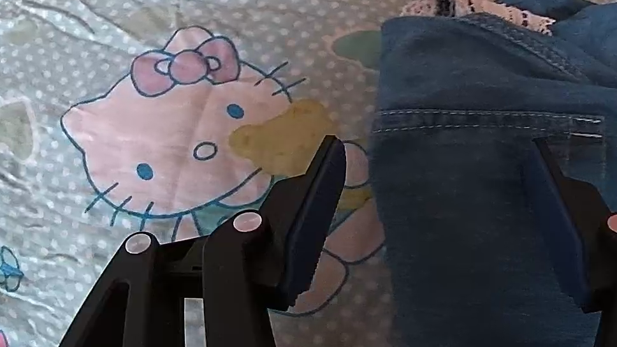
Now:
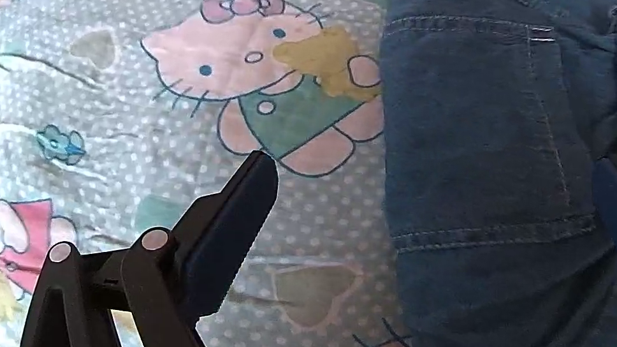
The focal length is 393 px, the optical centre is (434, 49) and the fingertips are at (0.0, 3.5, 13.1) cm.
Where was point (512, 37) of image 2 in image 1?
[550, 134]
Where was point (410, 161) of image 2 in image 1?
[430, 302]
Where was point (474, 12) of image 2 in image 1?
[503, 103]
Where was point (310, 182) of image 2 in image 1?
[300, 322]
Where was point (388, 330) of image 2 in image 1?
out of view
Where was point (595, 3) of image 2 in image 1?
out of view
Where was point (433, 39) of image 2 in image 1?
[451, 142]
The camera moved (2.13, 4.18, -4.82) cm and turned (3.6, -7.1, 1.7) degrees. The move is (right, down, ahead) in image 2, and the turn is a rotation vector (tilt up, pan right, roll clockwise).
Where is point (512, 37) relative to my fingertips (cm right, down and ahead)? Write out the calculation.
Same point in image 1: (550, 134)
Lens distortion: small
With the camera's turn undone = (550, 134) rotated by (-3.6, 7.1, -1.7) degrees = (611, 160)
Disparity in y = 160 − 37 = 123 px
Pixels from centre = 160 − 49 = 111 px
Depth = (focal length × move down − pixels from centre × move ahead) / disparity = (393 × 4.18 − 111 × (-4.82)) / 123 = (1642.74 − (-535.02)) / 123 = 2177.76 / 123 = 17.7 cm
Right of the camera = (x − centre x) × depth / focal length = (512 − 434) × 17.7 / 393 = 3.5 cm
Down from the camera = (y − centre y) × depth / focal length = (37 − 49) × 17.7 / 393 = -0.5 cm
Offset = (right, down, depth) − fingertips = (3.5, -0.5, 17.7) − (0.0, 3.5, 13.1) = (3.5, -4.0, 4.6) cm
Between the fingers? no
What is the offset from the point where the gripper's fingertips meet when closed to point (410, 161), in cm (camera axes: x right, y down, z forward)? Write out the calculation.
Same point in image 1: (430, 302)
Lens distortion: too large to triangulate
Depth by eye ≈ 14.1 cm
Right of the camera = (x − centre x) × depth / focal length = (410 − 434) × 14.1 / 393 = -0.9 cm
Down from the camera = (y − centre y) × depth / focal length = (161 − 49) × 14.1 / 393 = 4.0 cm
Offset = (right, down, depth) − fingertips = (-0.9, 4.0, 14.1) − (0.0, 3.5, 13.1) = (-0.9, 0.5, 1.0) cm
Between the fingers? maybe
